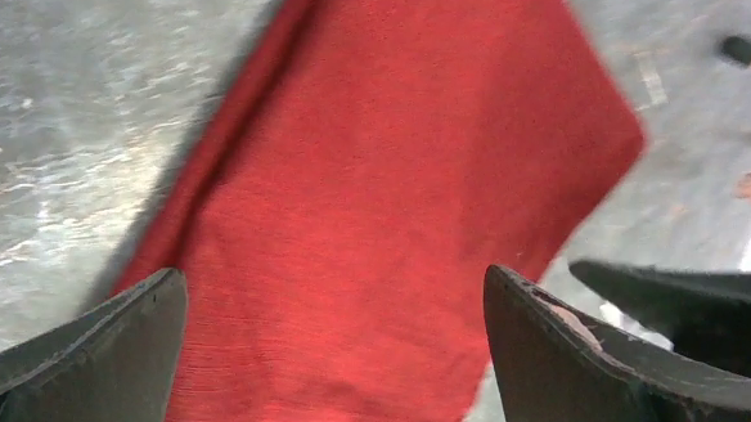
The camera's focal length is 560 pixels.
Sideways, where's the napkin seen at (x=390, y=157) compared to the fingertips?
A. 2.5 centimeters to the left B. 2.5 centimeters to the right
B
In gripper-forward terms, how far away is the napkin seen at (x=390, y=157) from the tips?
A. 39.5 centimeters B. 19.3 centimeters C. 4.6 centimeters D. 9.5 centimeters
D
